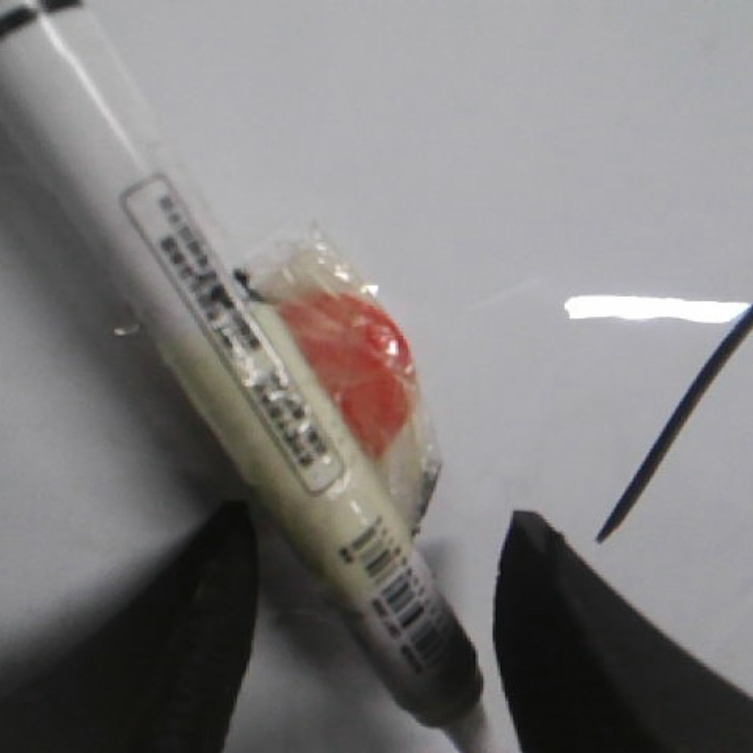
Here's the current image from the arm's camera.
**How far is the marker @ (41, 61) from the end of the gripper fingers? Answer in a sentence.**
The gap is 8.0cm.

